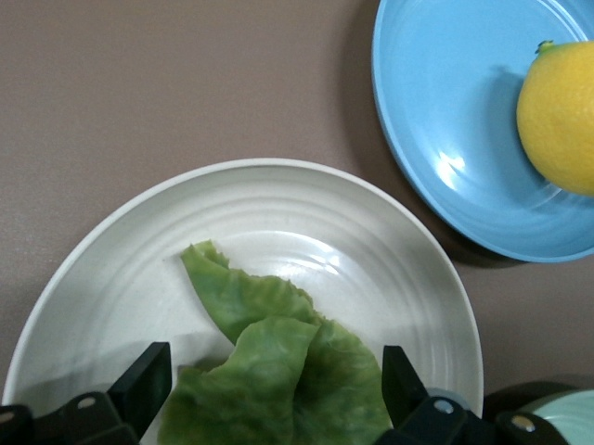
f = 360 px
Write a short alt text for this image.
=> Leafy greens on a white plate beside a lemon on a blue plate, seen from a gripper camera.
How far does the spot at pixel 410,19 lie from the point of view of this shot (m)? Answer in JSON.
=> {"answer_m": 0.199}
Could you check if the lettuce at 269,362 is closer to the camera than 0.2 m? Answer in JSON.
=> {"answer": true}
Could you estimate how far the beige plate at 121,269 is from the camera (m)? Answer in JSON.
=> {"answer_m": 0.141}
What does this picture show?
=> A robot gripper's black fingers are over a white plate holding a green leaf that looks like lettuce, with a yellow lemon on a blue plate nearby.
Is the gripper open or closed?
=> It is open.
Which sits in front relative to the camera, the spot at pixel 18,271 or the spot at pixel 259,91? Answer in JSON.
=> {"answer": "spot at pixel 18,271"}
